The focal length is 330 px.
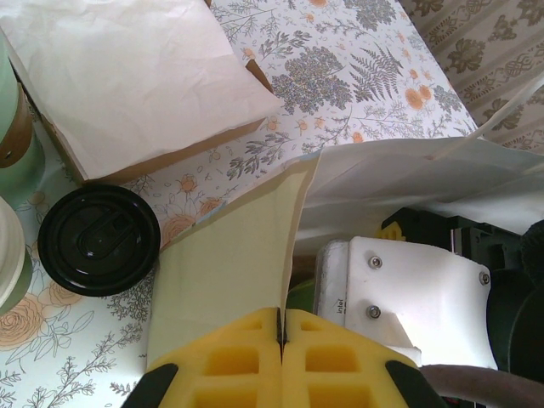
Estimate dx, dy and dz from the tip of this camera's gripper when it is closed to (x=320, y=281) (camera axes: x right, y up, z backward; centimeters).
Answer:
(1.8, 0.2, -4.7)

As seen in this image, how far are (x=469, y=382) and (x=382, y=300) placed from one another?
58mm

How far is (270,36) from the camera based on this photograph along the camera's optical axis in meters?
0.46

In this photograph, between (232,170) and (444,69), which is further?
(444,69)

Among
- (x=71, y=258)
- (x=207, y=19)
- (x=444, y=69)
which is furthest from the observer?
(x=444, y=69)

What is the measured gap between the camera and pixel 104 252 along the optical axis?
270mm

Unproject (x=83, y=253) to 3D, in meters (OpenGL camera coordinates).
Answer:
(-0.153, -0.039, -0.263)

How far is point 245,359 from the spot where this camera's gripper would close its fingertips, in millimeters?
23

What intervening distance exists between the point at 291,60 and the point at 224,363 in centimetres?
46.3

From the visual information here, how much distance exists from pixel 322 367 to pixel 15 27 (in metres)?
0.36

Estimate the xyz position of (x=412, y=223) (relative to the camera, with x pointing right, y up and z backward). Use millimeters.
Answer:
(81, -11, -194)

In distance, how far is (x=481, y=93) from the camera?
2.220 feet

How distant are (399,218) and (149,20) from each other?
0.31 m

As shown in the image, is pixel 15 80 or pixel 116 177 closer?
pixel 15 80

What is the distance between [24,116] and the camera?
0.22 metres

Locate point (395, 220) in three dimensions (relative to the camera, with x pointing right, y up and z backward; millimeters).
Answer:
(75, -10, -207)

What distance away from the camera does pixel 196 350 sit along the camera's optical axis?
69 millimetres

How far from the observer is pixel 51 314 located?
267 millimetres

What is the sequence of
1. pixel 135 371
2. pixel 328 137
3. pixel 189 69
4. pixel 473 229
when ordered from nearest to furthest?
pixel 473 229
pixel 135 371
pixel 189 69
pixel 328 137

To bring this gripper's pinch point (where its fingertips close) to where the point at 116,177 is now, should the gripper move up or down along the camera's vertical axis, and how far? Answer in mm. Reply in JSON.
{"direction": "up", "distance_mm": 58}

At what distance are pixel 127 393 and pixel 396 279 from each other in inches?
10.10

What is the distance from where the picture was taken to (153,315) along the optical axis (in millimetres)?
280

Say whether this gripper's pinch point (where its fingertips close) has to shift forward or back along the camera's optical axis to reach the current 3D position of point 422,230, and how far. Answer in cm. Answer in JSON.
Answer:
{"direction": "forward", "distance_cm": 9.4}

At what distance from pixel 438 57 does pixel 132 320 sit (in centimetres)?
75.9

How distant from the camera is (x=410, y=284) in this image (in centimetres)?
13.7

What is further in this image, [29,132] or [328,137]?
[328,137]

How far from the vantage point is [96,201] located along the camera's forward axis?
270mm
